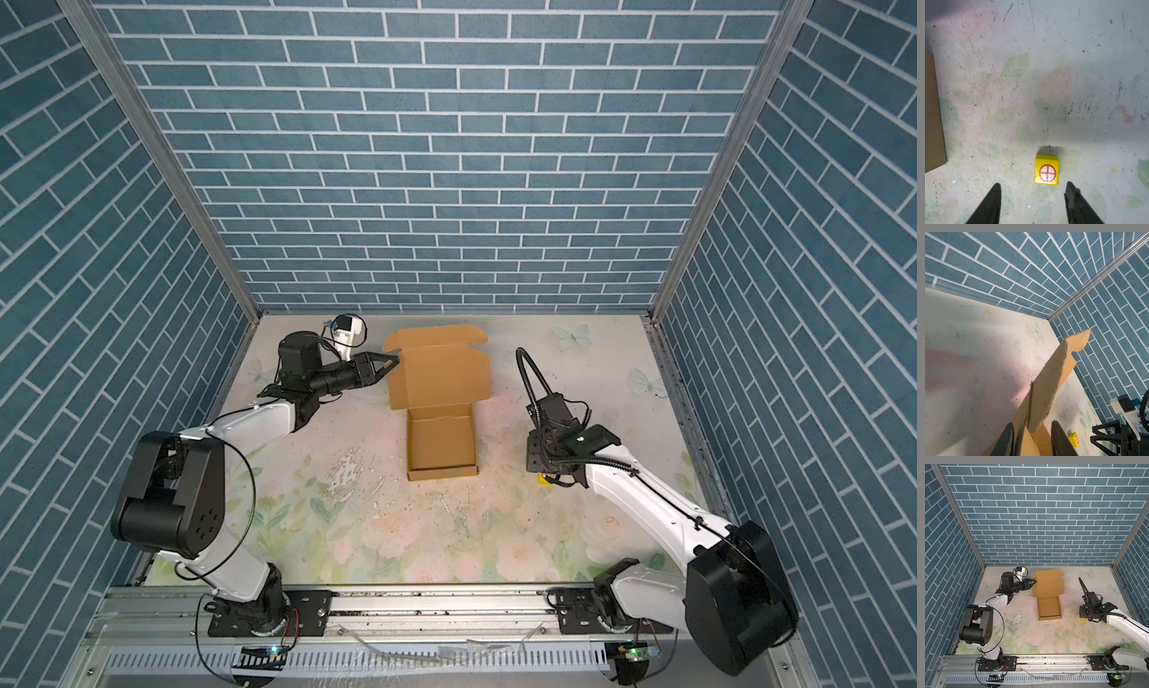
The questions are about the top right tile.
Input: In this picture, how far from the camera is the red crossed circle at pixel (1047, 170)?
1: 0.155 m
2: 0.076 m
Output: 1
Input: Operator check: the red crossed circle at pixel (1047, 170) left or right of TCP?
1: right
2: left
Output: 1
